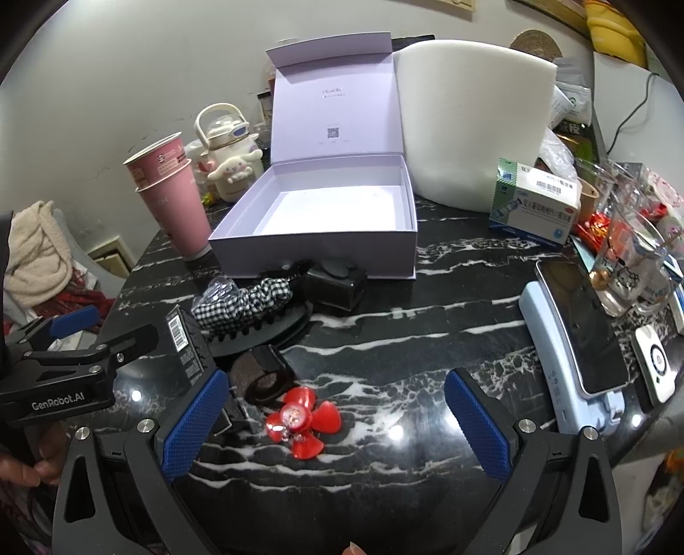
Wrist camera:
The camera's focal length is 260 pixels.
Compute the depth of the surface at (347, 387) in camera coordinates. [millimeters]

approx. 194 millimetres

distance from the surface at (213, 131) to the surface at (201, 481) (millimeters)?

approx. 482 millimetres

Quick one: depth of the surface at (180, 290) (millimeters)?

approx. 305 millimetres

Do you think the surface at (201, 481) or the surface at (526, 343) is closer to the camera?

the surface at (201, 481)

